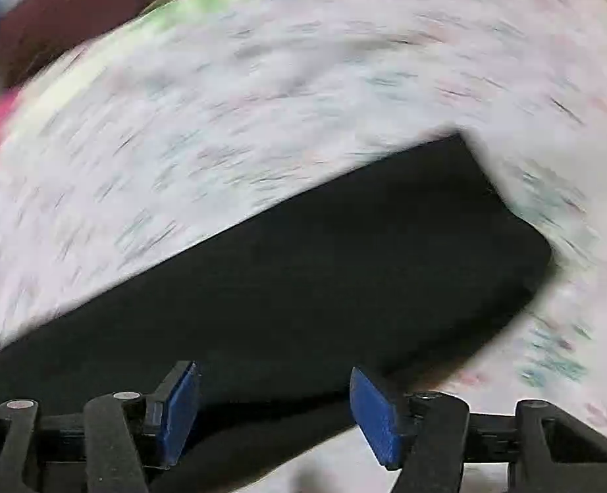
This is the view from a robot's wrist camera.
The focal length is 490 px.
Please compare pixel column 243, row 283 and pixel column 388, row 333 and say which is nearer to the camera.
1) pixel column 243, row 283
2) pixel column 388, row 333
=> 2
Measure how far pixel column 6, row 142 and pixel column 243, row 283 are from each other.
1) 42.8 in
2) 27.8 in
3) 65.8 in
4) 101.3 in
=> 2
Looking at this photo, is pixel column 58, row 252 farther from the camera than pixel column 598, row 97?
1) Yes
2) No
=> 1
